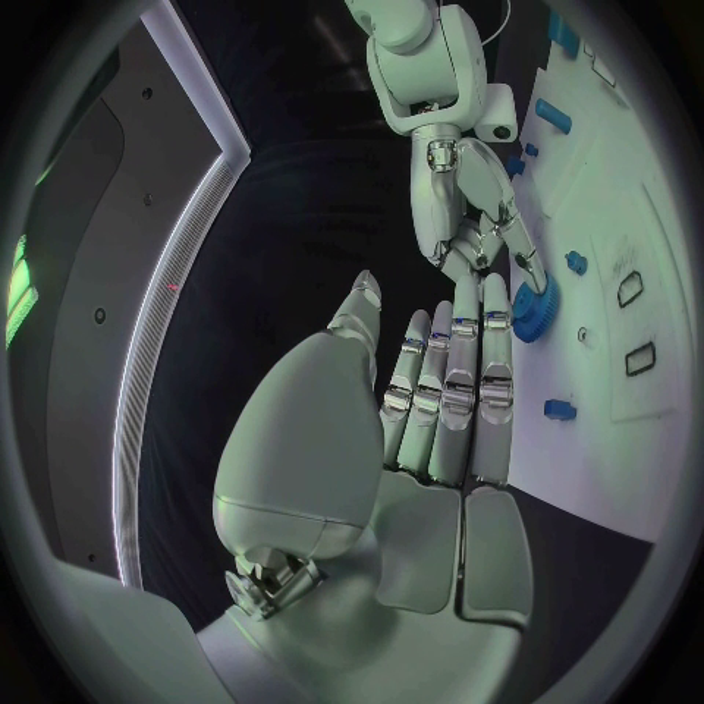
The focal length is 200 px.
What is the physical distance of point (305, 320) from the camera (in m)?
0.658

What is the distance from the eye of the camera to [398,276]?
63.4 cm

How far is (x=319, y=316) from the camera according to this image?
0.653 m

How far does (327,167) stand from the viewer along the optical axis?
0.774 meters

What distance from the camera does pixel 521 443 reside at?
6.48 inches

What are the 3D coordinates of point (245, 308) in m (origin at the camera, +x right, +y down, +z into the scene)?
(-0.434, -0.138, 0.707)

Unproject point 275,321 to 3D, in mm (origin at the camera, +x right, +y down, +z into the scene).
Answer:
(-290, -88, 676)

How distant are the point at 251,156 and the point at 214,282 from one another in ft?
2.439

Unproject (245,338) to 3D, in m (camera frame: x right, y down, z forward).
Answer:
(-0.416, -0.044, 0.684)

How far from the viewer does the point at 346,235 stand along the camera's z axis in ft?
2.272

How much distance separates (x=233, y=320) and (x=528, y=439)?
88.6 cm

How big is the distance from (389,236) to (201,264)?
923 mm

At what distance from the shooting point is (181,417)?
678 mm

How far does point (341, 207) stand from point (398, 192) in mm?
235

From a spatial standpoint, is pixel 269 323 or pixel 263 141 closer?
pixel 269 323

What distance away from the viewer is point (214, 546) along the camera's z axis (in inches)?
21.26

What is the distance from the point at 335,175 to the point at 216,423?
3.194 feet

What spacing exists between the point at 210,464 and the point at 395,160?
1.290m

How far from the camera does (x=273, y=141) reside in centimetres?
90.3

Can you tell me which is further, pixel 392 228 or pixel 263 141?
pixel 263 141
